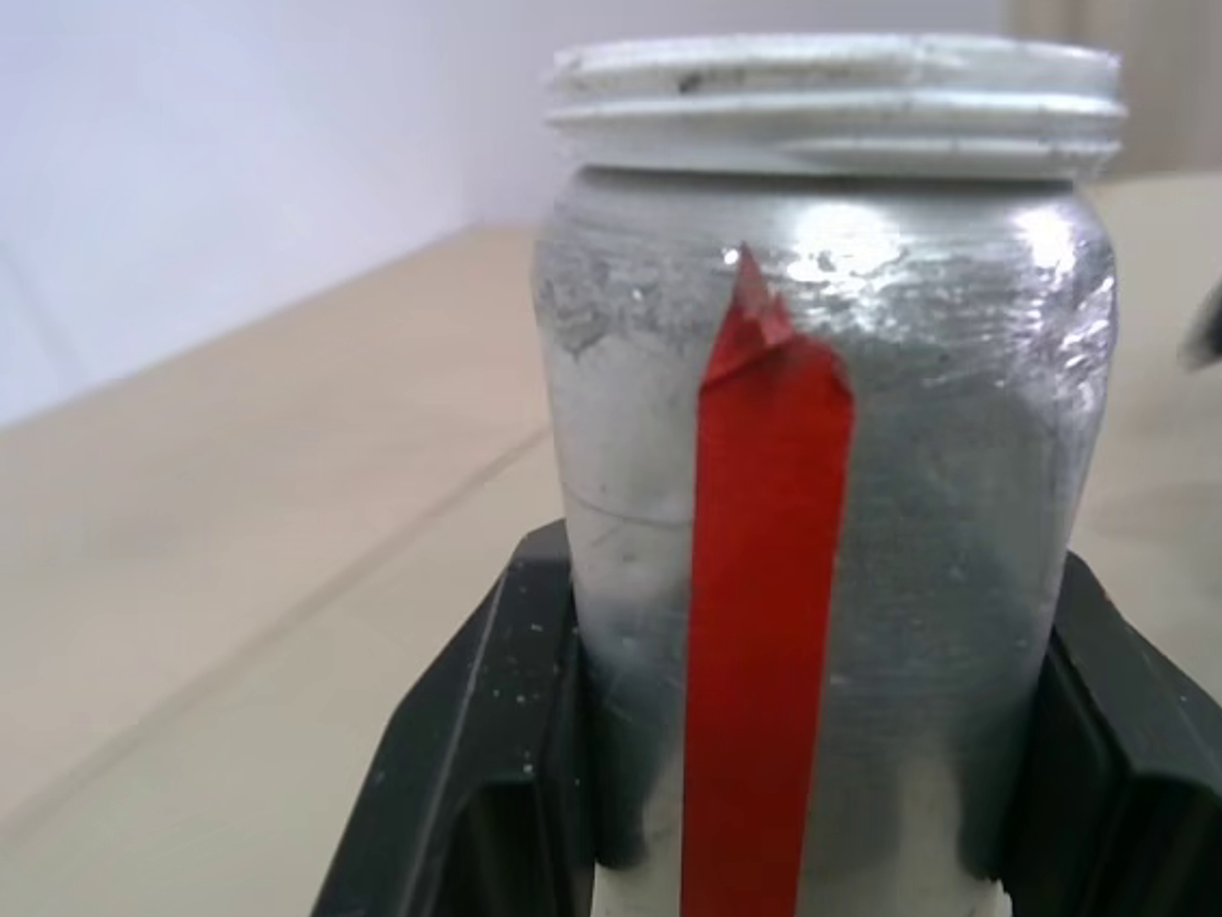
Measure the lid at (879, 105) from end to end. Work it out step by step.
Real size ≈ 4.0 cm
Opposite edges: (552, 105), (1123, 105)
Size in pixels = 1123 − 552 = 571 px
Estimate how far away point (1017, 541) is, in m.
0.060
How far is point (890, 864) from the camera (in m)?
0.067
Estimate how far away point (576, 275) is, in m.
0.062
